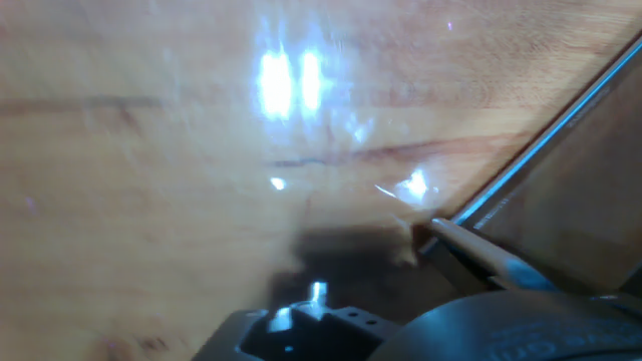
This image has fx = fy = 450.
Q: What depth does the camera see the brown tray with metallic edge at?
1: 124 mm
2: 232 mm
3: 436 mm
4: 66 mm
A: 3
